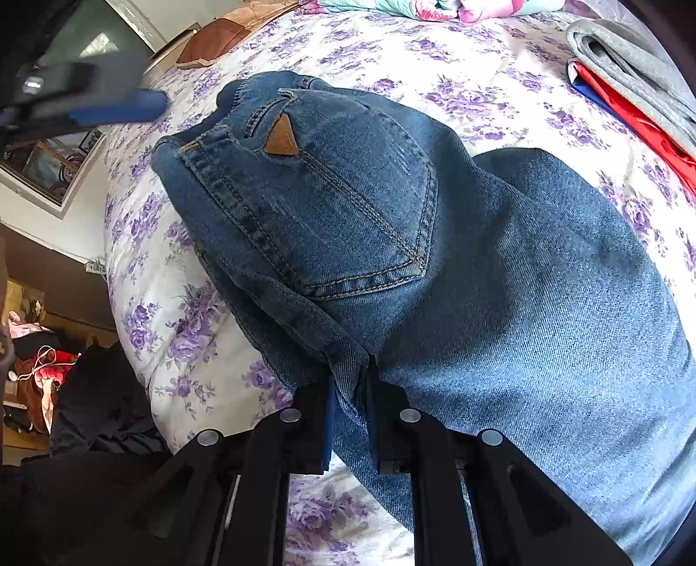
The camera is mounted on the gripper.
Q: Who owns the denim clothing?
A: I can't tell from the photo who owns it.
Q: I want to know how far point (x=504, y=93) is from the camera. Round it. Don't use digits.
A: Six inches
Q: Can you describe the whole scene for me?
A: Blue denim clothing with a stitched back pocket lies on a white sheet printed with purple flowers, and a black gripper is holding part of the fabric. Grey and red fabrics are stacked at the upper right, with more colourful fabric along the top edge. At the left, dark cloth and a jumble of other items can be seen beyond the sheet.
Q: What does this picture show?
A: A black two-jawed gripper is pinching a piece of blue denim clothing that lies on a floral-patterned sheet.
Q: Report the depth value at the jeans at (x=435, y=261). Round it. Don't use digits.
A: Four inches
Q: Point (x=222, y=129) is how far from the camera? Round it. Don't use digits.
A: Four inches
